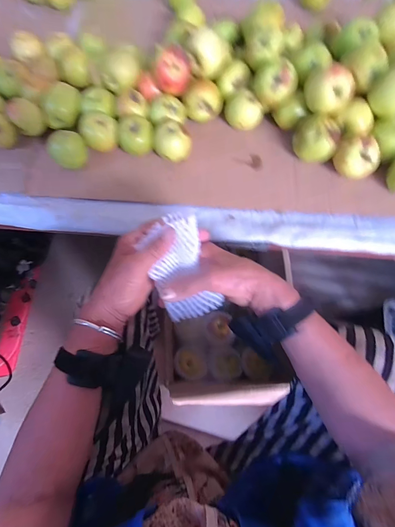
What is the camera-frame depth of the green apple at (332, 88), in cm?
42.9
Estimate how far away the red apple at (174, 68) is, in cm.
45.5
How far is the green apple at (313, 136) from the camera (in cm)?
45.4
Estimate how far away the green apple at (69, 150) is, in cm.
46.5
